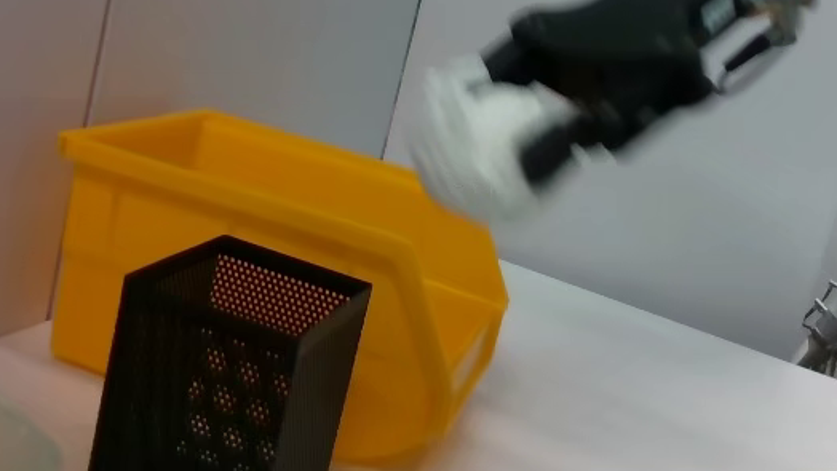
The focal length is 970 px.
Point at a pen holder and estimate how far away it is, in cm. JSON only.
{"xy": [218, 388], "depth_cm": 35.3}
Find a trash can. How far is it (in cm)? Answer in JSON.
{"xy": [297, 245], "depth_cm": 46.2}
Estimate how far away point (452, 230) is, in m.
0.576
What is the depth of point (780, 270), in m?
0.844
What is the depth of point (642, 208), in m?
0.868
